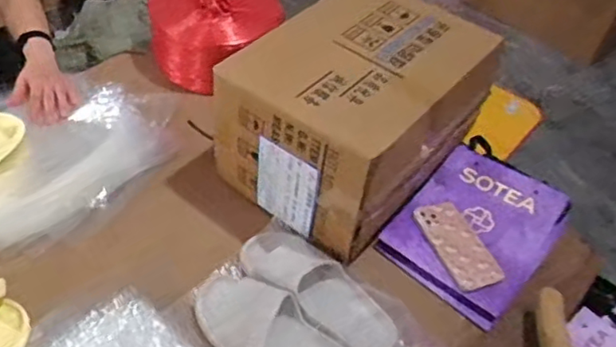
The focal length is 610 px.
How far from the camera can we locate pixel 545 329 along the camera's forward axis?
0.88m

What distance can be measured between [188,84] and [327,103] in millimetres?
441

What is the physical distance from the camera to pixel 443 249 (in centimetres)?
94.0

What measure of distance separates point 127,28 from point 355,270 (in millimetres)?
879

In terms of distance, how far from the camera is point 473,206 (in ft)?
3.31

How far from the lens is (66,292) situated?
88.8 cm

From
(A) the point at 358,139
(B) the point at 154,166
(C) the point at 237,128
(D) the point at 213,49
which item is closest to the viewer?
(A) the point at 358,139

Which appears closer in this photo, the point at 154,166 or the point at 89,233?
the point at 89,233

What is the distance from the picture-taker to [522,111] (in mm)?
1268

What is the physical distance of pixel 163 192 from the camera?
960mm

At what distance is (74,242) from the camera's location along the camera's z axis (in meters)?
0.89

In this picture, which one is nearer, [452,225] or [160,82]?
[452,225]

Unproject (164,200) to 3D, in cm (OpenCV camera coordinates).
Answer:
(-22.6, 4.2, 95.5)

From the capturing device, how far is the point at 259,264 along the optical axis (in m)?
0.88

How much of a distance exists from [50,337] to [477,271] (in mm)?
600

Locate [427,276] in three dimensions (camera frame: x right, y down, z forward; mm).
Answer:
(177, 152, 924)

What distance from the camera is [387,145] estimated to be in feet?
2.57

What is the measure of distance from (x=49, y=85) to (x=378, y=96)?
60.1cm

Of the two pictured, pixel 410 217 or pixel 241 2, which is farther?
pixel 241 2

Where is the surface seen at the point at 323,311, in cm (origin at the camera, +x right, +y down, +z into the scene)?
(2.0, 18.7, 84.3)

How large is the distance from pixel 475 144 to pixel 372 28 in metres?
0.30

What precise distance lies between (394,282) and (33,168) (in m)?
0.58

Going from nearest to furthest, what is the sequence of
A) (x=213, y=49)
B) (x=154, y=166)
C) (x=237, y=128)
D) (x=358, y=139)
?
(x=358, y=139), (x=237, y=128), (x=154, y=166), (x=213, y=49)
